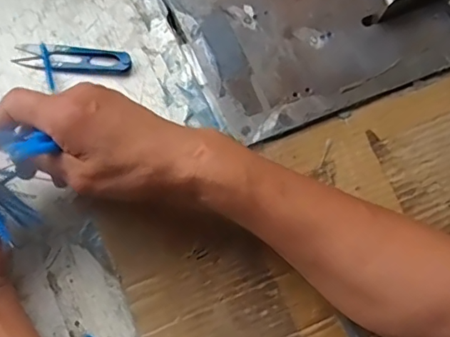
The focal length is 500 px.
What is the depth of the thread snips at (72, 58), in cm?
44.1
